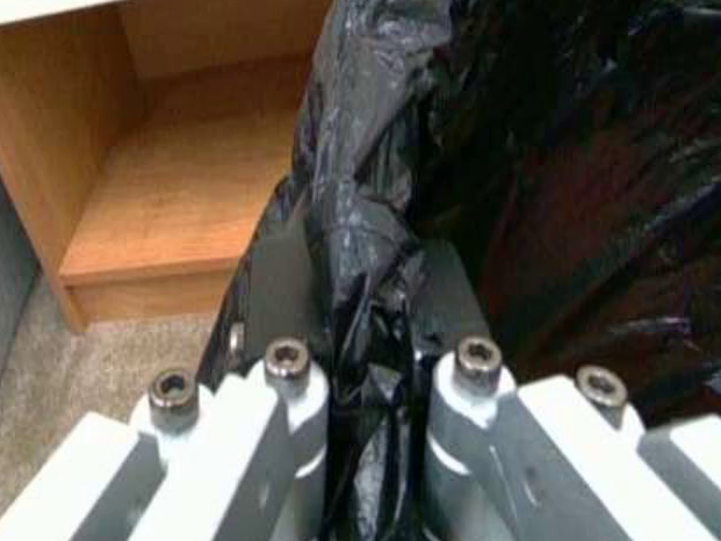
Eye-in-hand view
[request] Between point (1, 221) and point (374, 250), which is further from where the shot was taken?
[reply] point (1, 221)
[request] So which is further, point (129, 164) or point (300, 244)?
[reply] point (129, 164)
[request] At what distance from the camera does point (195, 105) appear? [centimeters] No need to be exact.
[reply] 71cm
